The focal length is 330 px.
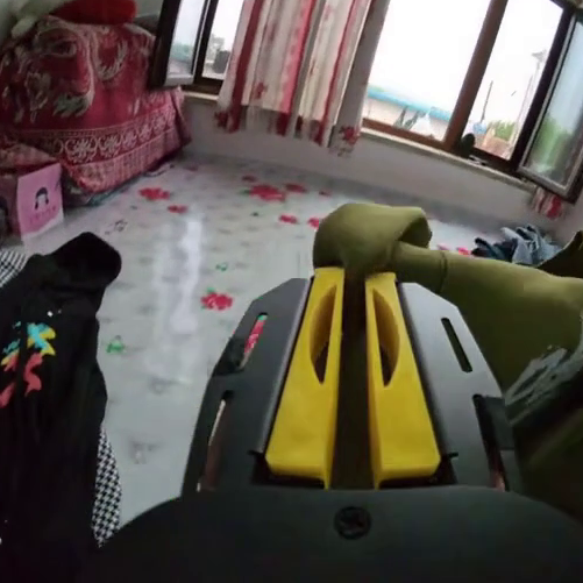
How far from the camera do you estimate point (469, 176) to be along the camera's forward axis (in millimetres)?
2014

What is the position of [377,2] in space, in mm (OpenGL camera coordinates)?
(412, 1672, -1395)

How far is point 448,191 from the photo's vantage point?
2097mm

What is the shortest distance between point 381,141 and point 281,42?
2.947 ft

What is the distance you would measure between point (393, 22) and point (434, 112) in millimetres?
721

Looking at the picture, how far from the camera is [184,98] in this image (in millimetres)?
1810

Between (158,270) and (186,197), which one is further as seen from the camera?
(186,197)

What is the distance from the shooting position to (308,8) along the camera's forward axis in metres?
1.469

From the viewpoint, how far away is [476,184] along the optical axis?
2.041 m

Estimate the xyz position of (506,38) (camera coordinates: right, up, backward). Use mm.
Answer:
(1480, 1861, -1578)

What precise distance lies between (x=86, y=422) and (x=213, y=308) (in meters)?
0.483

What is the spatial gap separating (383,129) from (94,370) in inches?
85.85

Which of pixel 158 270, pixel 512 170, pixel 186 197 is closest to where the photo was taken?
pixel 158 270

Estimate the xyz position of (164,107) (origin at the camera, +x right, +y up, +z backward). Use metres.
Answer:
(-0.756, 0.999, -1.621)

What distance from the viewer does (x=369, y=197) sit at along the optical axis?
2034 mm

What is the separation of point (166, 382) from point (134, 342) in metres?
0.154

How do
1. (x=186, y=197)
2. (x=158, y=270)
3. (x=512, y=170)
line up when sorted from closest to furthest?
(x=158, y=270)
(x=186, y=197)
(x=512, y=170)

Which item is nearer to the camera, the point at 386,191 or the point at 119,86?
the point at 119,86

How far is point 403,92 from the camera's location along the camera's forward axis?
6.400 ft

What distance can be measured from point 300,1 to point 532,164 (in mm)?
2154

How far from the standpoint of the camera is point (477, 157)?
2.114m

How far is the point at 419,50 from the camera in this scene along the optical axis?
1.757m
